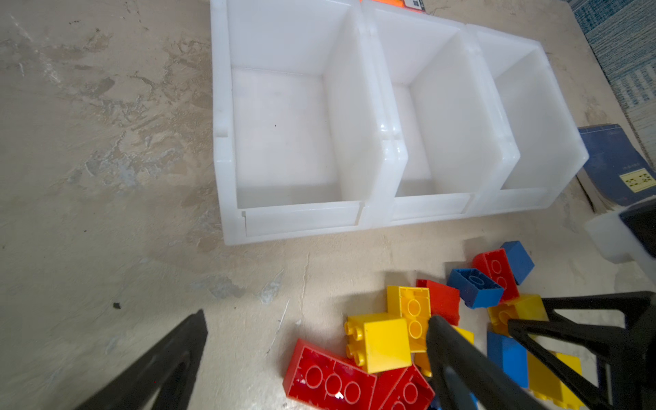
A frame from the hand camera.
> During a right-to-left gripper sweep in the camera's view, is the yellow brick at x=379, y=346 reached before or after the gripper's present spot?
Before
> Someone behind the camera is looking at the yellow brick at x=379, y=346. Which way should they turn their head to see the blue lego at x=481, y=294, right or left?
Right
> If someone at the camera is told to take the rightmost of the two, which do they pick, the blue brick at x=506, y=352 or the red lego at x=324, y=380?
The blue brick
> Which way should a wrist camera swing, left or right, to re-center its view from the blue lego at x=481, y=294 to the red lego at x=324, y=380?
Left
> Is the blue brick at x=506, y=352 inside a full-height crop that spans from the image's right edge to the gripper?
Yes
